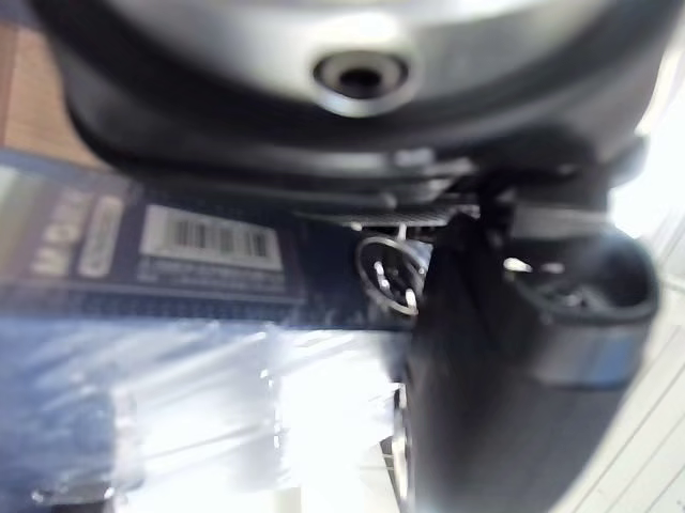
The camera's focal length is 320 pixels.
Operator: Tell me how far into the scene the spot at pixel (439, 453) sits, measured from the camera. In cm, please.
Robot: 6.7 centimeters
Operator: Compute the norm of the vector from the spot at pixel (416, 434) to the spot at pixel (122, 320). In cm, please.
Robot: 6.9 centimeters
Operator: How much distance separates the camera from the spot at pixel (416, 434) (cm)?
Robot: 7.5 centimeters
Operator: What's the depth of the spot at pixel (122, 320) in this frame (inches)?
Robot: 2.6 inches
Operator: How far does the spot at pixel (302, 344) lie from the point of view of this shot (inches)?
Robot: 3.1 inches
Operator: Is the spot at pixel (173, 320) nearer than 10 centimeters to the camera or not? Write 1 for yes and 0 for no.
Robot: 1
